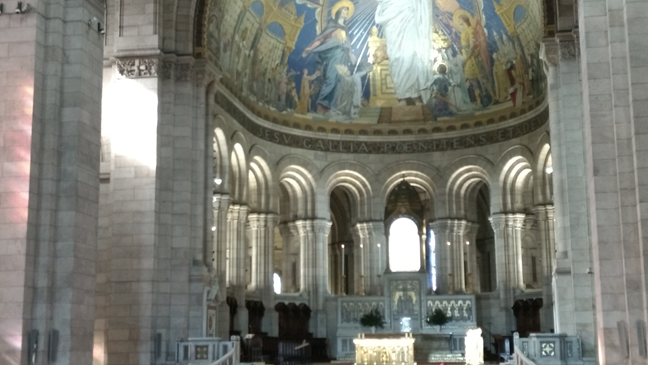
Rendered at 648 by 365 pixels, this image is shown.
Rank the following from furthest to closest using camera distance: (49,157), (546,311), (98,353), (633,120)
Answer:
1. (546,311)
2. (98,353)
3. (49,157)
4. (633,120)

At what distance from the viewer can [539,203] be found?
38206 millimetres

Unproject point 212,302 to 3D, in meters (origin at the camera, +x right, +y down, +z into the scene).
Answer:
(-3.38, 3.63, 29.80)

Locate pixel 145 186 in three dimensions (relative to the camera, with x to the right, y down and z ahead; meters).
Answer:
(-4.84, 0.11, 26.45)

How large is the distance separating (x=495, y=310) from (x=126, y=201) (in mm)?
18358

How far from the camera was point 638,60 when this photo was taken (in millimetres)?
15644

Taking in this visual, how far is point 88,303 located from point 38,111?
12.7 feet

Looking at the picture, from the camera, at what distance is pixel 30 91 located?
1823 cm

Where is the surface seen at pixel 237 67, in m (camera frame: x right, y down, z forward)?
(-3.11, -4.16, 35.11)

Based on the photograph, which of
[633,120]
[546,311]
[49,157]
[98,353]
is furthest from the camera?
[546,311]

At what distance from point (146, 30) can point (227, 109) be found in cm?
716

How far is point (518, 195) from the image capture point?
3951cm

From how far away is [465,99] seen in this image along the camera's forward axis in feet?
131

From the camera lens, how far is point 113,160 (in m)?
26.8

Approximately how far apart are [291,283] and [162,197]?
14943 mm

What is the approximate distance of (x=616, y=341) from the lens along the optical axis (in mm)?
17061

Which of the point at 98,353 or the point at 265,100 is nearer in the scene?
the point at 98,353

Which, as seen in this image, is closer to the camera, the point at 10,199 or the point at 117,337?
the point at 10,199

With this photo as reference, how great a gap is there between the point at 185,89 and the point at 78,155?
927cm

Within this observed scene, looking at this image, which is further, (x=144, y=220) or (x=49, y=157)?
(x=144, y=220)

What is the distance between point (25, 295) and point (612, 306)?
10.4m

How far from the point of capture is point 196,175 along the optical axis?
28267 mm

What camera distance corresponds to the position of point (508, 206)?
39428mm
